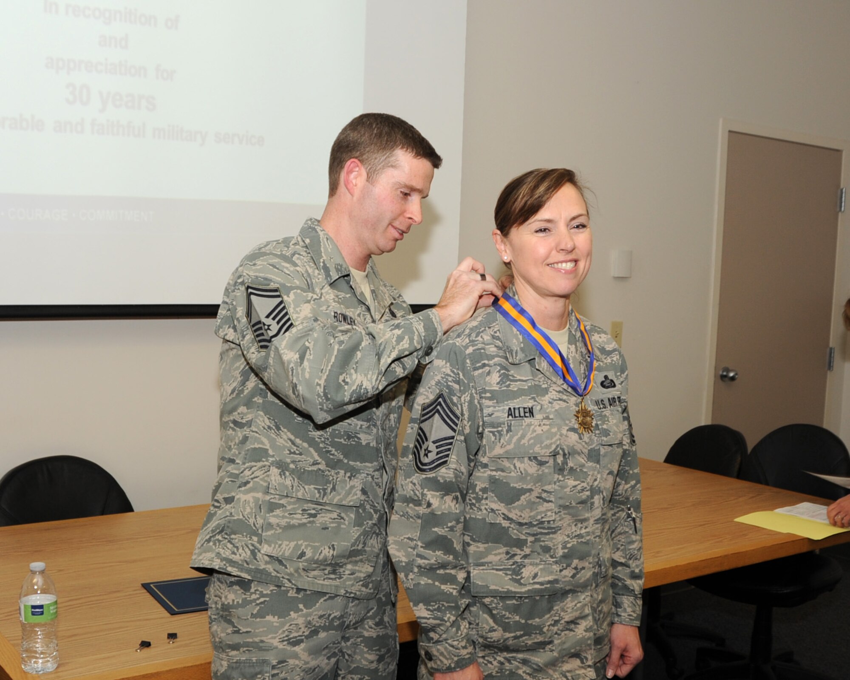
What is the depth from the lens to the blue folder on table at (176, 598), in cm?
197.2
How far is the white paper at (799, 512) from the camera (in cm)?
282.2
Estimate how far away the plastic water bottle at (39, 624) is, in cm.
159.8
